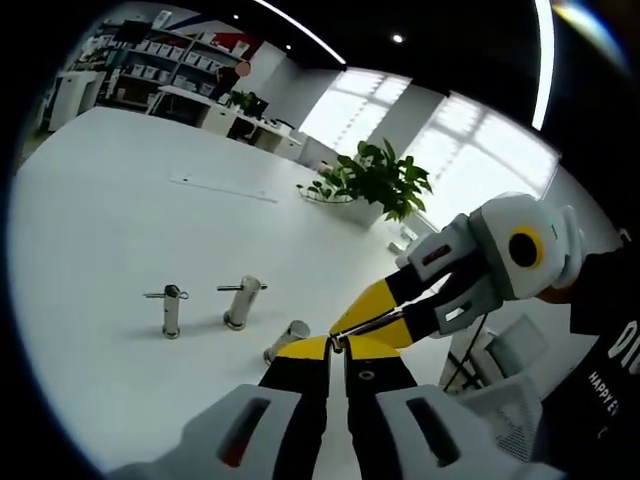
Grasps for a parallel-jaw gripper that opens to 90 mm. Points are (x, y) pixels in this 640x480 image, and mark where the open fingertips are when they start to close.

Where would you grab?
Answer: [[205, 309], [260, 296]]

